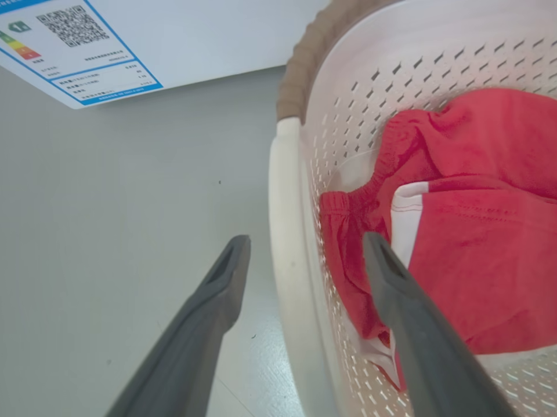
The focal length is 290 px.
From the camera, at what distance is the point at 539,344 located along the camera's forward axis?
0.494 ft

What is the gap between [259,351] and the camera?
0.774 ft

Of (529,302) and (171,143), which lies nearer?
(529,302)

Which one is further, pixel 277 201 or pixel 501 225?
pixel 501 225

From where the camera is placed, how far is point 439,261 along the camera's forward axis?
162 mm

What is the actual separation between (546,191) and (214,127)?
0.835ft

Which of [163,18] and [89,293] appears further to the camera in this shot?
[89,293]

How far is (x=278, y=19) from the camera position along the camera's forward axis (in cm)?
17.9

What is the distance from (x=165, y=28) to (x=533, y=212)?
0.816 feet

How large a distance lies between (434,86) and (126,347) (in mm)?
310

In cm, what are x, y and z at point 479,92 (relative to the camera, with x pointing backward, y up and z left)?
(-16.9, 7.8, -13.3)

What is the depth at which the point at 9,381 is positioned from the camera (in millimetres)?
262

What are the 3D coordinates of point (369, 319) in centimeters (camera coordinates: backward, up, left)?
(-19.1, -7.7, -6.3)

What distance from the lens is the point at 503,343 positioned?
0.508 feet

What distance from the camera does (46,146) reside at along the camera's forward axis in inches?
10.96

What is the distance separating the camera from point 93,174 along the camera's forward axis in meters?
0.269

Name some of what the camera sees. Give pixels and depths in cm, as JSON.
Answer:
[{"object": "basket wall", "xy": [463, 64], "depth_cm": 14.9}]

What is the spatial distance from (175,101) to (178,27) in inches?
3.65
